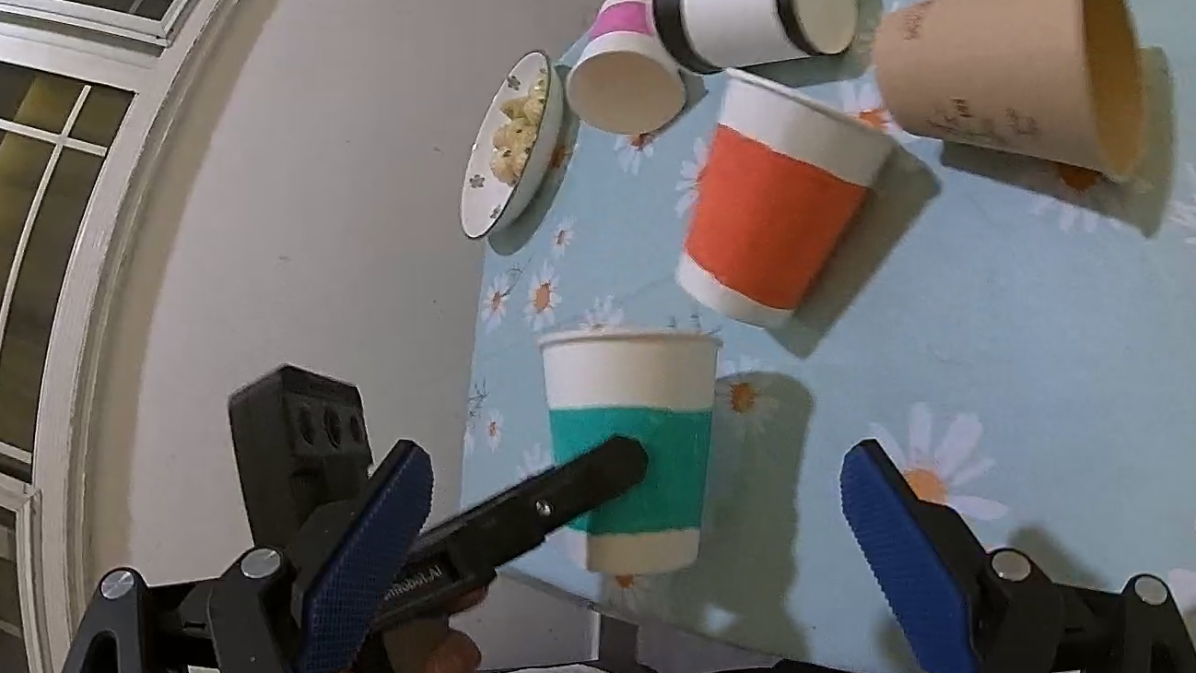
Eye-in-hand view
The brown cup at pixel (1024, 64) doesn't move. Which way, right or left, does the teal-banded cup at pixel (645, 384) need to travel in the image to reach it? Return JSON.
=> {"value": "right"}
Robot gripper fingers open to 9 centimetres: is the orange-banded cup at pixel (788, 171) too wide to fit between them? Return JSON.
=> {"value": false}
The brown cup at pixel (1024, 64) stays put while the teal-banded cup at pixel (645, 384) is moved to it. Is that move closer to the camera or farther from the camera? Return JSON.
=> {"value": "closer"}
